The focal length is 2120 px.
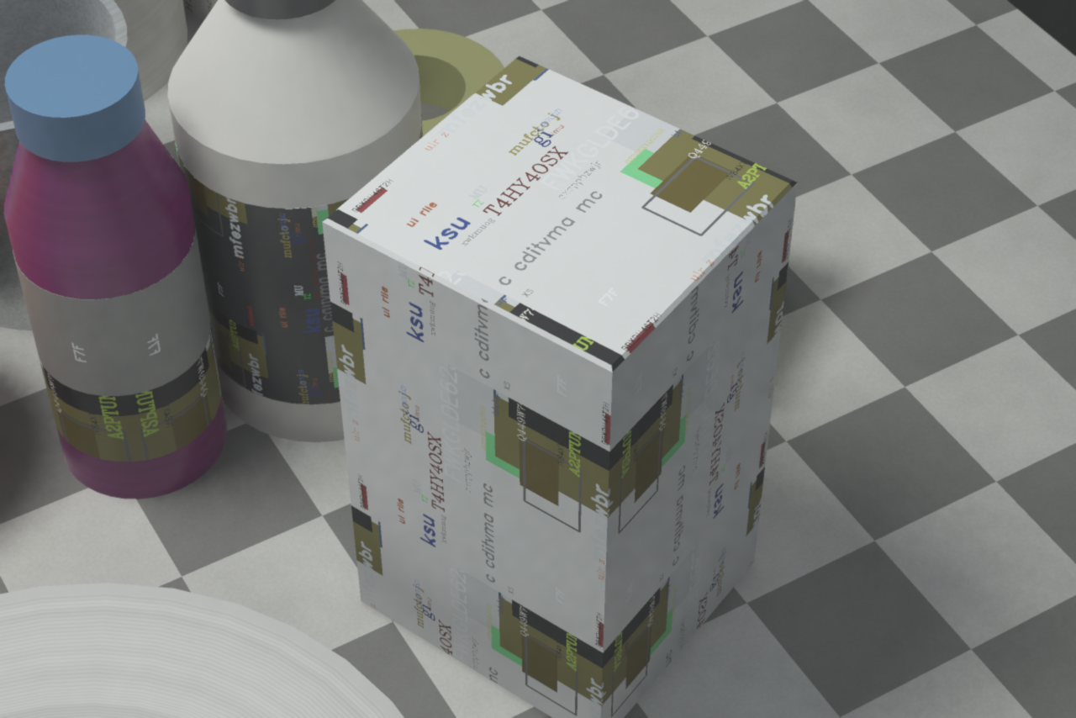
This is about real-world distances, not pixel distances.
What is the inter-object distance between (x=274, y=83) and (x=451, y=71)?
0.165 m

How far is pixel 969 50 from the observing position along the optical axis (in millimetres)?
687

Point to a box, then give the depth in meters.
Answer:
(557, 384), 0.423 meters

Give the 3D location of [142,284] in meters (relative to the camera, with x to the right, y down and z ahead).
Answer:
(-0.094, -0.018, 0.505)

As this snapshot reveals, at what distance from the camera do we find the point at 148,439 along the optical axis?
541mm

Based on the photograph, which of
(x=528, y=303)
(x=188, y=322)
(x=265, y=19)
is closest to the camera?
(x=528, y=303)

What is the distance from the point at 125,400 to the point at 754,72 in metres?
0.250

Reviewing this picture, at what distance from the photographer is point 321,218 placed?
0.513m

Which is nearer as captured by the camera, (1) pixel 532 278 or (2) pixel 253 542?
(1) pixel 532 278

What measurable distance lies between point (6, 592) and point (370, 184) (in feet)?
0.537

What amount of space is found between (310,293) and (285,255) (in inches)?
0.56

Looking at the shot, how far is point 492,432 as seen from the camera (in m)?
0.448

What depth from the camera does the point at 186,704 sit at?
0.500 meters

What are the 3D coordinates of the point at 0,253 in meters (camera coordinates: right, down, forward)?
(-0.145, -0.028, 0.572)

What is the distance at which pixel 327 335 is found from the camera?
1.776ft

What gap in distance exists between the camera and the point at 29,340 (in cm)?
59.7

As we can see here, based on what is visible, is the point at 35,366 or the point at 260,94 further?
the point at 35,366

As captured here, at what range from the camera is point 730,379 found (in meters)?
0.467
